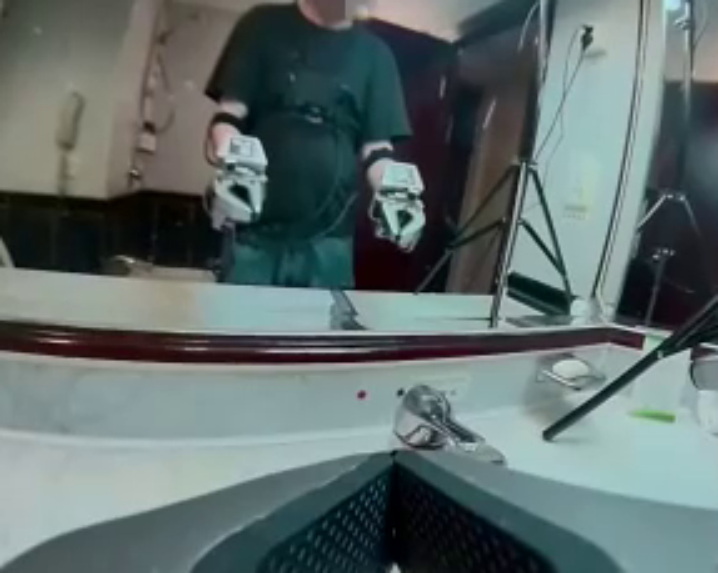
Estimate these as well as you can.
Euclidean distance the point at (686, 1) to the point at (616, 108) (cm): 34.7
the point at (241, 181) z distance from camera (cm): 68.8
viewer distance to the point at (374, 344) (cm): 43.3
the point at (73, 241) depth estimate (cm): 146.4
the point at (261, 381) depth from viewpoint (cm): 39.9
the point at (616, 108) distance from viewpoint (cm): 83.7
